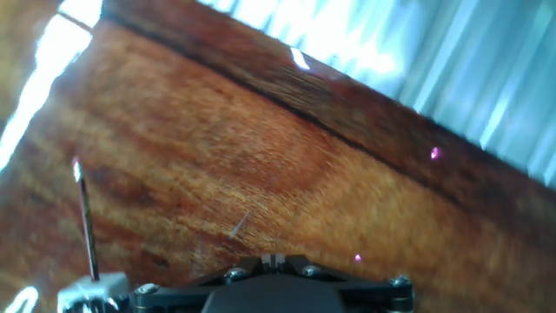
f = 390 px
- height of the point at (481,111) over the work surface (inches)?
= 0.0
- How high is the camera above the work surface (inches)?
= 16.6
